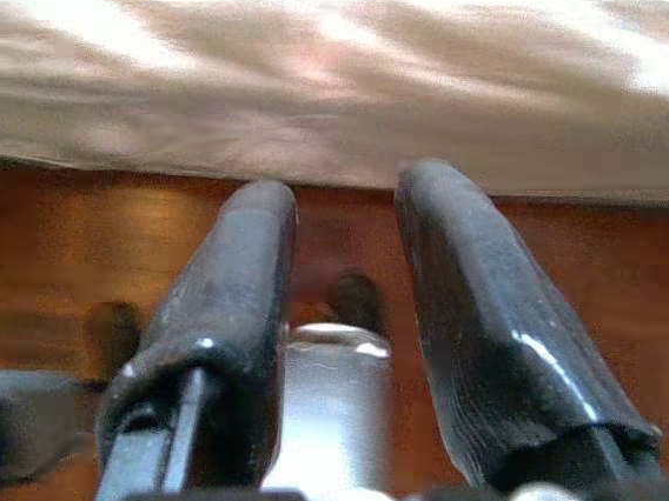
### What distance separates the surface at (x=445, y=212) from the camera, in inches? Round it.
3 in

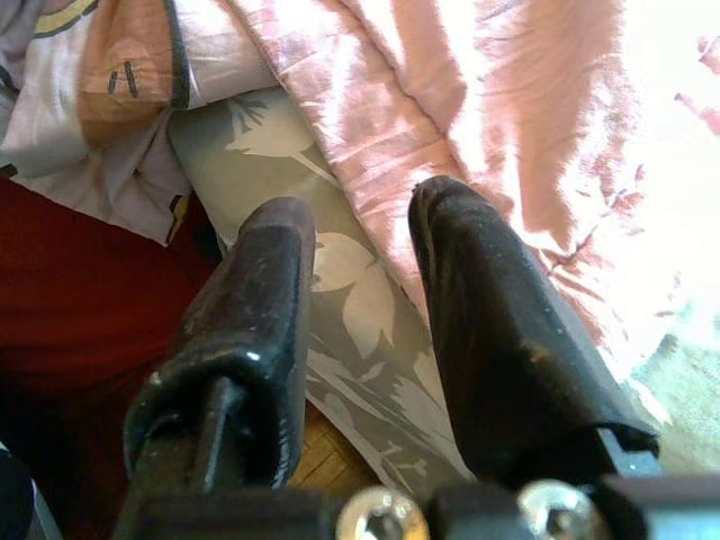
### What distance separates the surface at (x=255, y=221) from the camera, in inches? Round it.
3 in

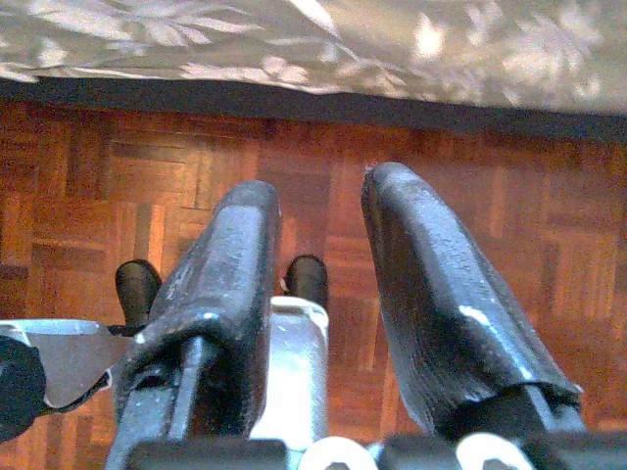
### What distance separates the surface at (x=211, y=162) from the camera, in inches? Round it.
27 in

